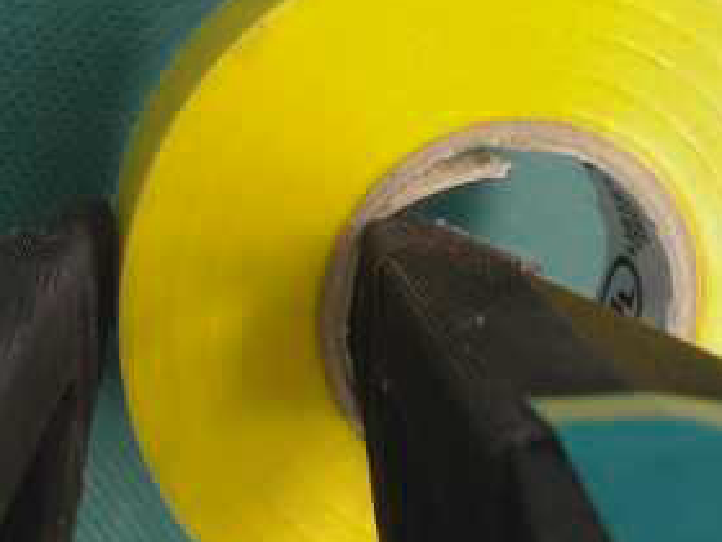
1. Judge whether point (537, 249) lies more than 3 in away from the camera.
yes
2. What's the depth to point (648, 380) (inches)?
4.0 in from the camera.
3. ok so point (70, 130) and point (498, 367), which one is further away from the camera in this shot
point (70, 130)
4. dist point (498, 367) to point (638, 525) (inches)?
I get 0.9 in.
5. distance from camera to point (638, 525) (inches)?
I'd say 3.2 in.
